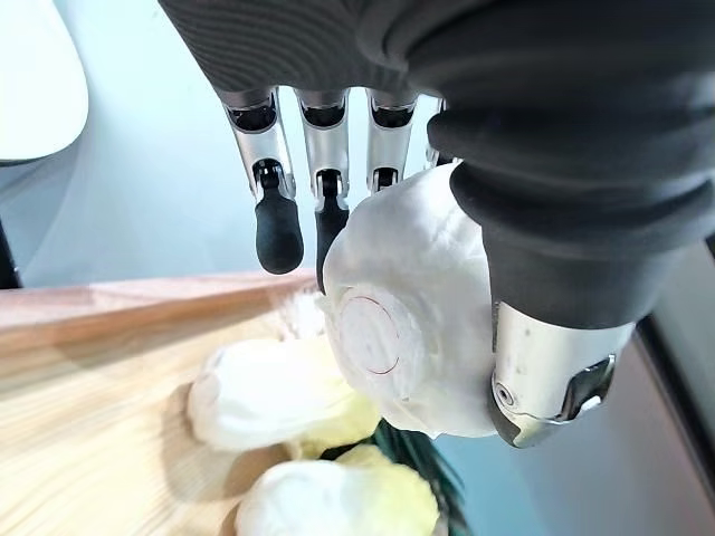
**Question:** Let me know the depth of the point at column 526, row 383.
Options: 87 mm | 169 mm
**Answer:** 87 mm

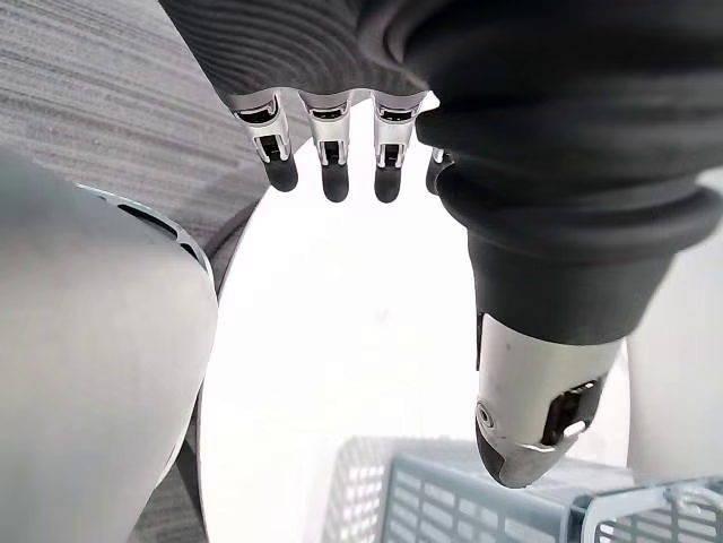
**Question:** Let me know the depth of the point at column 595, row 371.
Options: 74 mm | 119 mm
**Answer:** 74 mm

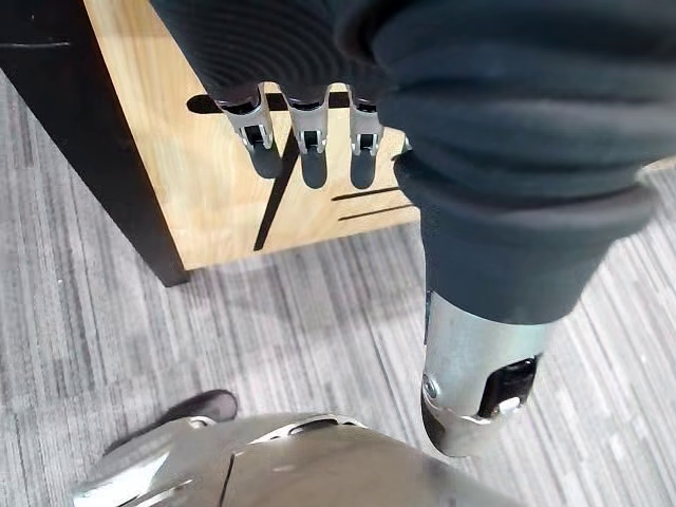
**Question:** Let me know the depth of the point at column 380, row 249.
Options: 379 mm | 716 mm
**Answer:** 716 mm

